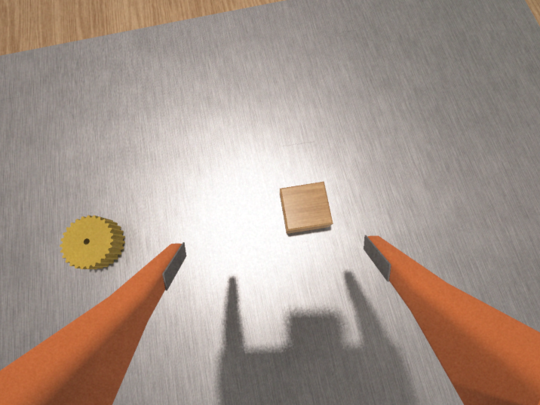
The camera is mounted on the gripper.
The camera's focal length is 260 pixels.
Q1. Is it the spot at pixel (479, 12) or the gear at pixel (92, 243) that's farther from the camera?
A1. The spot at pixel (479, 12).

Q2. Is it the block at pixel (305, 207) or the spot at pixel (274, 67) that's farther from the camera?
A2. The spot at pixel (274, 67).

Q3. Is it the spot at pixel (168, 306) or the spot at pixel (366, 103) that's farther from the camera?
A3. The spot at pixel (366, 103).

